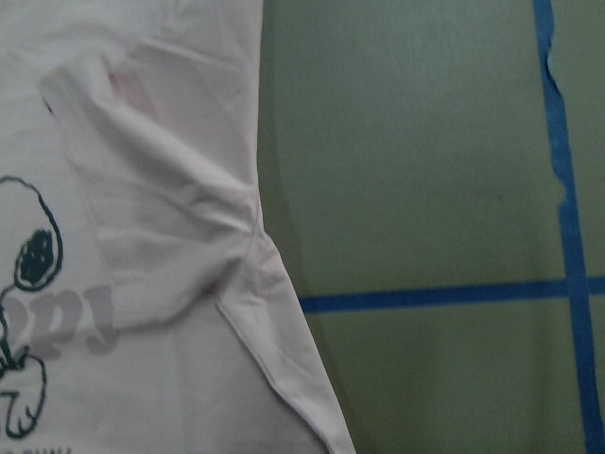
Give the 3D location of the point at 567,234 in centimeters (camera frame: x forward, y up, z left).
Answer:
(23.4, -0.5, -14.2)

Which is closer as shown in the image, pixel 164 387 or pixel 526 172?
pixel 526 172

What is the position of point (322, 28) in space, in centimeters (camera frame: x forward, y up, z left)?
(26.4, 11.9, -1.2)

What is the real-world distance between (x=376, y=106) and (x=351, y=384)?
0.160 metres

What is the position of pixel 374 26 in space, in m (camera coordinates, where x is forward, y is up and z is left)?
(0.259, 0.118, -0.042)

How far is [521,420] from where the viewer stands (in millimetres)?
231

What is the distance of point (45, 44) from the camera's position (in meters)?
0.292

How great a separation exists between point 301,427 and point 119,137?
207 mm

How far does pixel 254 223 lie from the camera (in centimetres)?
24.8

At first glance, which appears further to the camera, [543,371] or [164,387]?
[164,387]

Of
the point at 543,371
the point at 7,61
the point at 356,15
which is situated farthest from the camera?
the point at 7,61

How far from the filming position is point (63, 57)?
11.39 inches

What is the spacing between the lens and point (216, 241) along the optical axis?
0.831ft

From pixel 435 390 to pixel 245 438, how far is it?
112 millimetres

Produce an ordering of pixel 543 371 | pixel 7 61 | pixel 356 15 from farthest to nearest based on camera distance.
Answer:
pixel 7 61 > pixel 356 15 > pixel 543 371

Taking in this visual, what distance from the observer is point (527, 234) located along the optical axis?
0.238 metres

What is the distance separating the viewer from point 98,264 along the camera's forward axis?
0.899ft

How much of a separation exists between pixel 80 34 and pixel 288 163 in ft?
0.548

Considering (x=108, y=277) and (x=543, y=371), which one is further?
(x=108, y=277)

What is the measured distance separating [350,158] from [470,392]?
145 millimetres

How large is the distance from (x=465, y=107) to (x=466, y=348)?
0.440ft

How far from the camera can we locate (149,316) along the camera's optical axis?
265 mm

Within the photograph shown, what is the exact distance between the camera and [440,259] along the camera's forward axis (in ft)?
0.799
